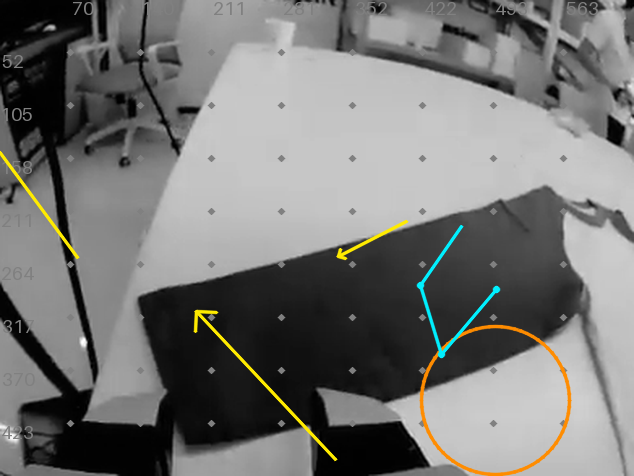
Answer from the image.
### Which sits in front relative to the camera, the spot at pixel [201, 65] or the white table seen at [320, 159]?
the white table seen at [320, 159]

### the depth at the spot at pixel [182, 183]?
24.2 cm

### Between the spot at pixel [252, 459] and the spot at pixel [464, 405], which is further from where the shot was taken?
the spot at pixel [464, 405]

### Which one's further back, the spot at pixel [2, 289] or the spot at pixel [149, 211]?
the spot at pixel [149, 211]

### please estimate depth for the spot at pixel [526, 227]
28.5 cm

